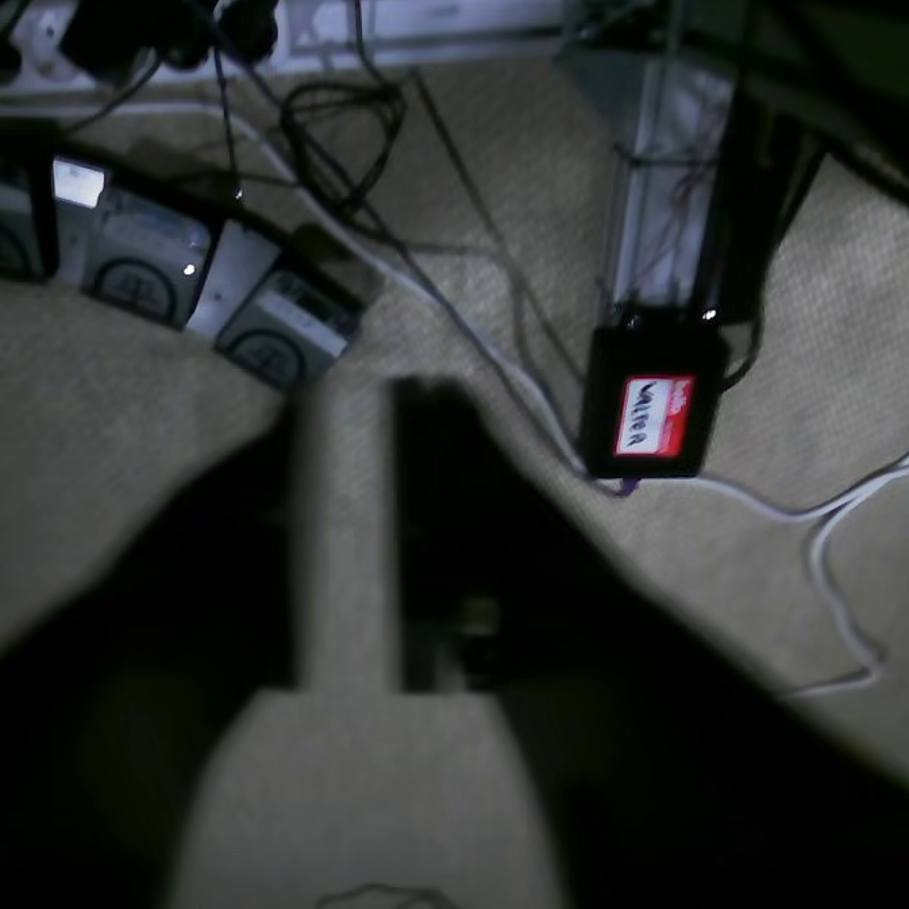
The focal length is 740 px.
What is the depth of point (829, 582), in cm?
83.1
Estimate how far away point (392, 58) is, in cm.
48.3
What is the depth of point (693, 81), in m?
0.47
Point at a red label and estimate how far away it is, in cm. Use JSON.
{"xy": [655, 401], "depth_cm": 58.5}
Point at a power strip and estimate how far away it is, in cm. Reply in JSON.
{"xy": [30, 46], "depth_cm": 45.3}
